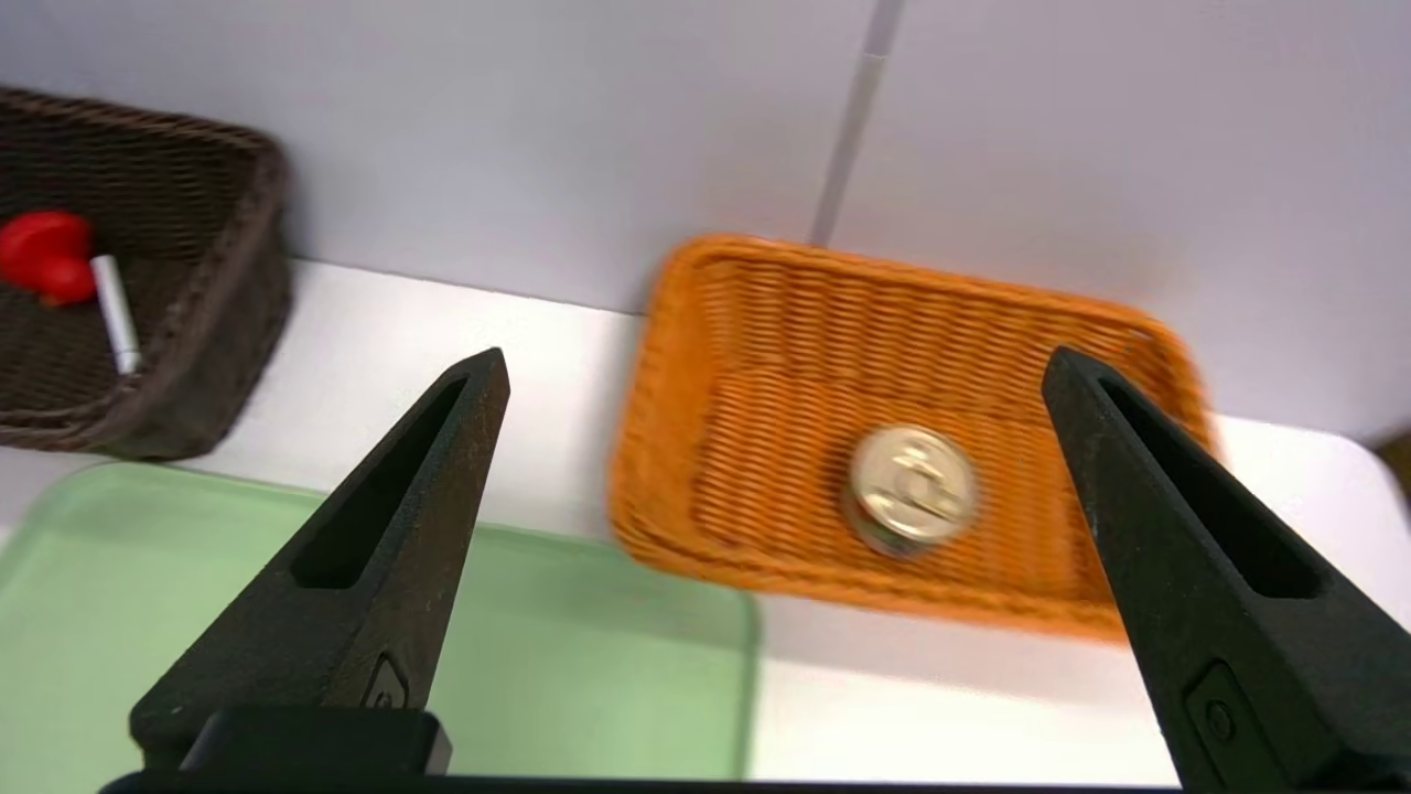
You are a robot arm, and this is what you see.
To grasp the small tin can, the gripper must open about 7.0 cm.
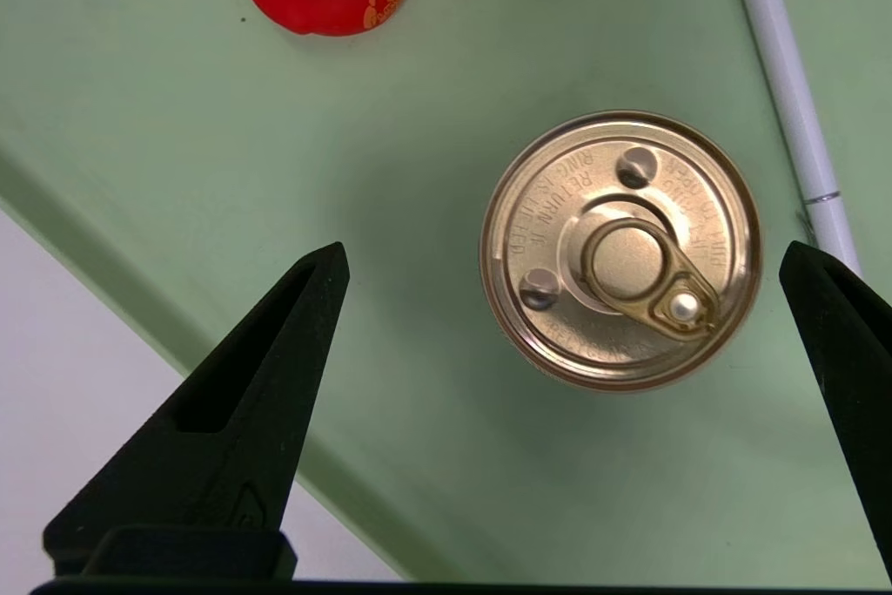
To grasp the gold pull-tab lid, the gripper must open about 2.1 cm.
